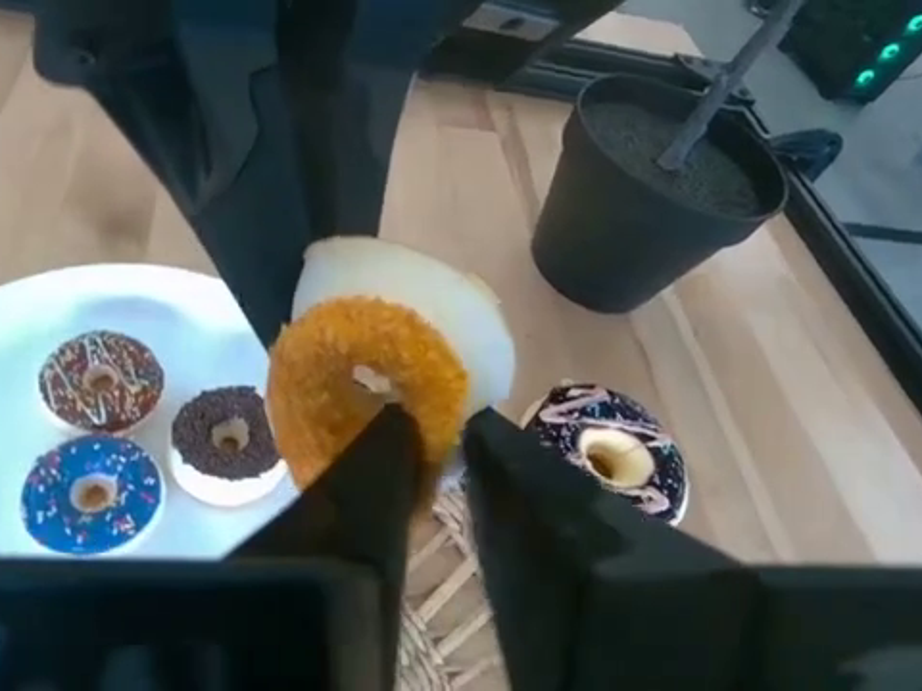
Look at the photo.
Question: Which way, right or left, should the blue sprinkled donut at (95, 486) be shifted to be centred horizontally in the image?
Answer: right

Question: Euclidean distance to the gripper's fingertips: which is larger, that of the brown drizzled donut at (100, 377) or that of the chocolate-topped donut at (227, 436)? Name the object.
Answer: the brown drizzled donut

Question: Does moving the gripper forward 2in result in the fingertips passing the blue sprinkled donut at (95, 486)?
Answer: no

Question: Which vertical direction in the frame gets the blue sprinkled donut at (95, 486) over to the brown drizzled donut at (100, 377)?
Answer: up

